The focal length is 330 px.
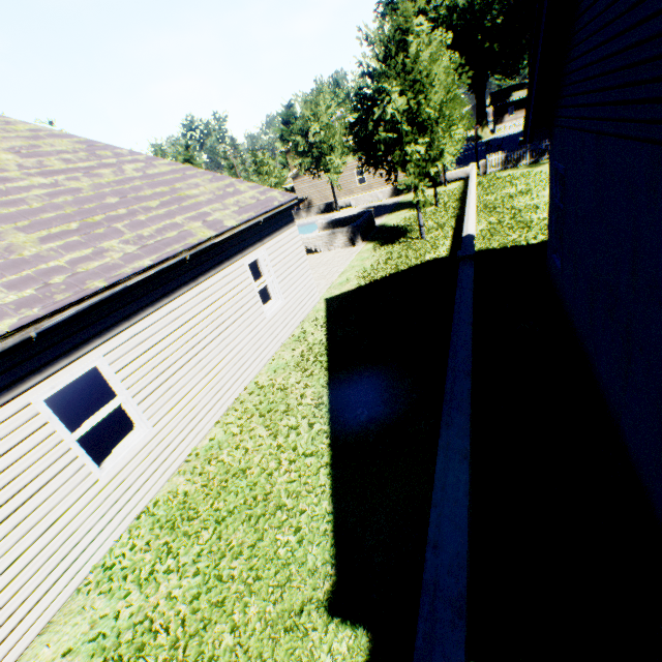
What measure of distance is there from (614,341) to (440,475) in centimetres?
286

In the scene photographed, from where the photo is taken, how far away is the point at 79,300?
15.2ft

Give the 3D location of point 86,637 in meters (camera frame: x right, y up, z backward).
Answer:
(-2.98, -3.74, -4.03)

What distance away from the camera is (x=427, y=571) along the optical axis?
2957mm

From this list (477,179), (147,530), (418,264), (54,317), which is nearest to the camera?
(54,317)

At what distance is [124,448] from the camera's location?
5352 mm

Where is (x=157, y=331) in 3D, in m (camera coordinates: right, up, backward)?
(-3.12, -0.01, -5.96)

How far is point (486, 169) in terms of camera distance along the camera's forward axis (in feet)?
88.7

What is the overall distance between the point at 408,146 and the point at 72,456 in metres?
13.2

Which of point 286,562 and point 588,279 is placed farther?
point 588,279

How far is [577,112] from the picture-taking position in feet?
16.9

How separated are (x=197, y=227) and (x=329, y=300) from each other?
541cm

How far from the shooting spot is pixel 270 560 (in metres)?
4.20

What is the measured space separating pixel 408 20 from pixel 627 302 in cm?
1194

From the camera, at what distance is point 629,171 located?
3490mm

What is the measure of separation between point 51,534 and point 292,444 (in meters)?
3.43

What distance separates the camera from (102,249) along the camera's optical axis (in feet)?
17.9

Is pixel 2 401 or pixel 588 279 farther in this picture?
pixel 588 279

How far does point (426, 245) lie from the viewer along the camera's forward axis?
45.4 feet

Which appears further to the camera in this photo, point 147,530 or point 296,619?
point 147,530

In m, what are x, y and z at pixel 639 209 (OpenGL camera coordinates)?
(3.09, 1.22, -3.32)

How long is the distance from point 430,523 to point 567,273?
225 inches

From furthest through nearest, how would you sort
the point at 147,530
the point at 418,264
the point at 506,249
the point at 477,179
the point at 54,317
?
the point at 477,179, the point at 418,264, the point at 506,249, the point at 147,530, the point at 54,317
